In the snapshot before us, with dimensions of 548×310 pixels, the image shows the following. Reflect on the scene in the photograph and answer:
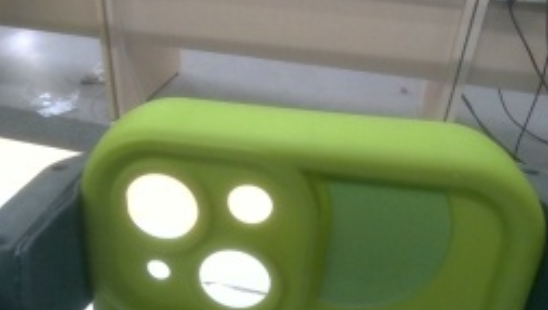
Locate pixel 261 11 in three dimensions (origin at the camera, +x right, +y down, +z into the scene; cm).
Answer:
(-4.4, -46.0, 150.5)

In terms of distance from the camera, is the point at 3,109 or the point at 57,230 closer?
the point at 57,230

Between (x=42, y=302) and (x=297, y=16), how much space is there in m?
1.497

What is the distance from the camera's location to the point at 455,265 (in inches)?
3.20

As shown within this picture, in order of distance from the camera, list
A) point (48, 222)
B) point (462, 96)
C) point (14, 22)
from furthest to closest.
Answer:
point (14, 22) > point (462, 96) > point (48, 222)

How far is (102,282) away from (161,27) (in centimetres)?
163.7

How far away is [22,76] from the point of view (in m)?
2.108

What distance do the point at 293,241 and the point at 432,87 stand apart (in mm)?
1594

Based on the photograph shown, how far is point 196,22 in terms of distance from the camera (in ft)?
5.168

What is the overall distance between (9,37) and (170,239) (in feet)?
9.696

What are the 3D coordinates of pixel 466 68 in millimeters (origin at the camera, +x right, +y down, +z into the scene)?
(572, -259, 1439)

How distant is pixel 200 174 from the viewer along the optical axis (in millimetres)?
78

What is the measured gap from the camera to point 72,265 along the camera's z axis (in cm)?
7.9

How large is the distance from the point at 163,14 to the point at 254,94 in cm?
62.4

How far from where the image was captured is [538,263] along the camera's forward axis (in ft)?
0.267

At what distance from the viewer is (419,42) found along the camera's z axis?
145.6 centimetres

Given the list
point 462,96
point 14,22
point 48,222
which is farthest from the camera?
point 14,22

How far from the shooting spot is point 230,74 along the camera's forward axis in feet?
7.376

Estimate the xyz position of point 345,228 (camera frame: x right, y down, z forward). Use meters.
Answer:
(0.012, 0.012, 0.081)

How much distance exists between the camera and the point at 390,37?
1464 millimetres

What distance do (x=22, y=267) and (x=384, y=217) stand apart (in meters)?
0.056

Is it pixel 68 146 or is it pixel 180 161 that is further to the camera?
pixel 68 146
